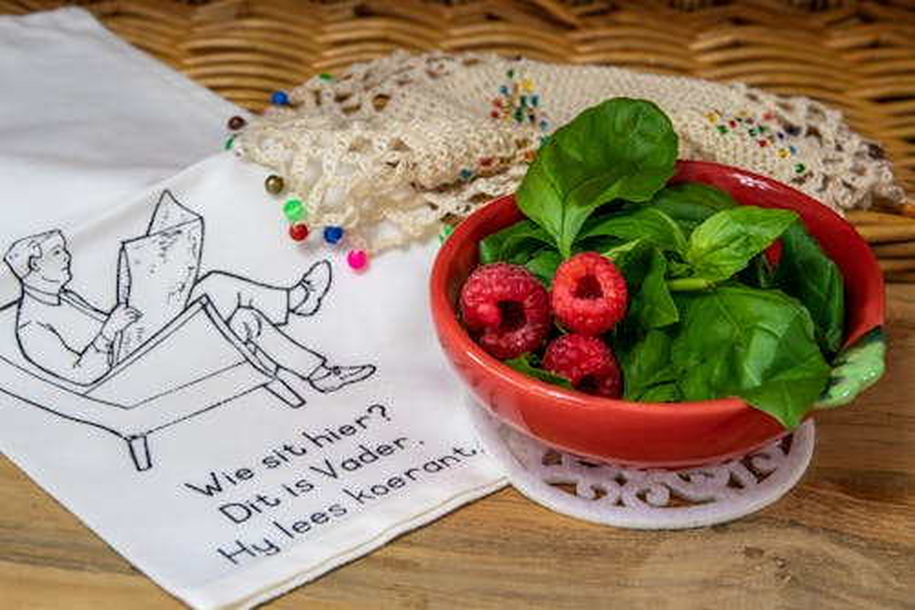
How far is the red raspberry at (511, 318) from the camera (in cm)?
60.1
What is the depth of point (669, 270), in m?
0.61
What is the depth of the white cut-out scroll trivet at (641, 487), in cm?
61.2
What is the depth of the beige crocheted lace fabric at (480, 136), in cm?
71.6
